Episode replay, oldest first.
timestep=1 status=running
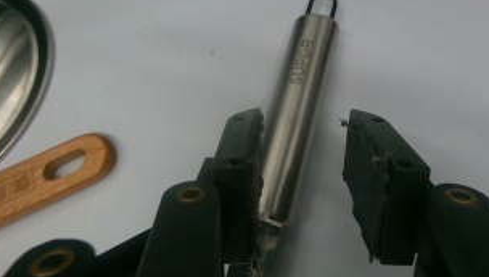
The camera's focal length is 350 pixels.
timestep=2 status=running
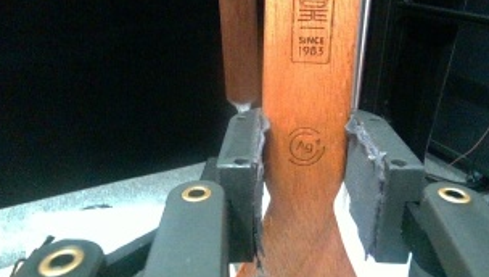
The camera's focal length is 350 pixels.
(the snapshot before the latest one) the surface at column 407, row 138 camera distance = 15.2 centimeters.
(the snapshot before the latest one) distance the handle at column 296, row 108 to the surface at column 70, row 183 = 10.5 centimeters.
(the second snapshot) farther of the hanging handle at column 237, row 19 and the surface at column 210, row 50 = The surface at column 210, row 50.
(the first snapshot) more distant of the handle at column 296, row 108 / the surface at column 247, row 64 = The surface at column 247, row 64.
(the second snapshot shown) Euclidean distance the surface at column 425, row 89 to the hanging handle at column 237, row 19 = 146.0 centimeters.
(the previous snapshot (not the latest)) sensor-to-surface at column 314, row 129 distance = 16.0 centimeters.
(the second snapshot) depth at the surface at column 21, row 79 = 109.0 centimeters.
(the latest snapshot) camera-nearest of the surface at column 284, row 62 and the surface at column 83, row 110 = The surface at column 284, row 62.
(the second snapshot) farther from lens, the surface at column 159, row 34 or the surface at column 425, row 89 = The surface at column 425, row 89.
